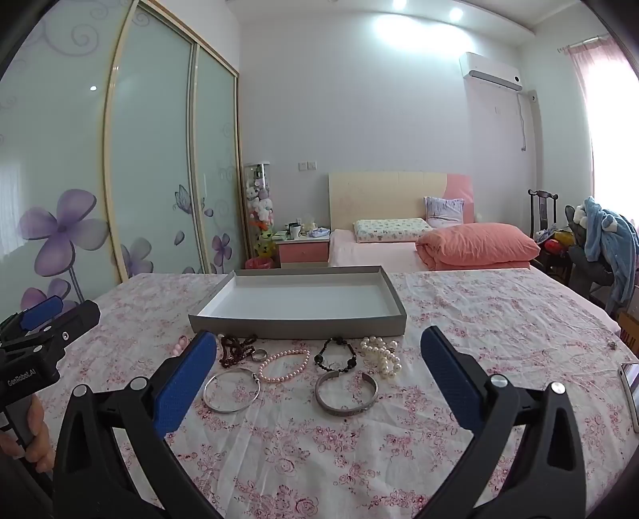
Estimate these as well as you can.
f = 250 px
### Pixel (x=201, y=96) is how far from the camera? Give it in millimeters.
1457mm

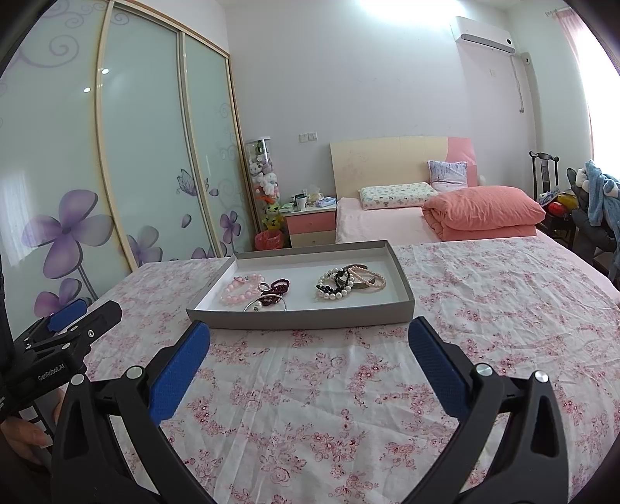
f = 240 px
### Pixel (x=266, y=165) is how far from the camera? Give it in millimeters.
2114mm

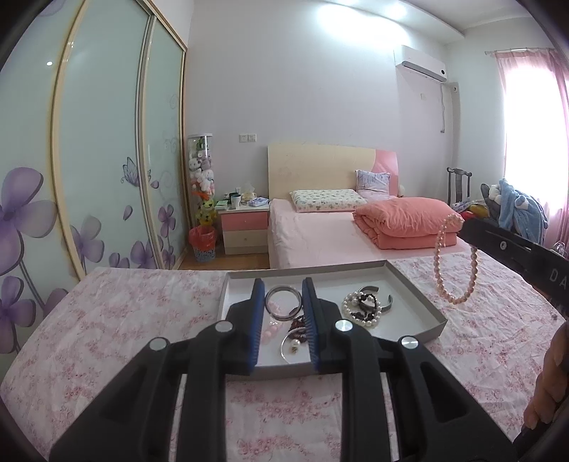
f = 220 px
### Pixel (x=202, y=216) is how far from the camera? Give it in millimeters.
2073mm

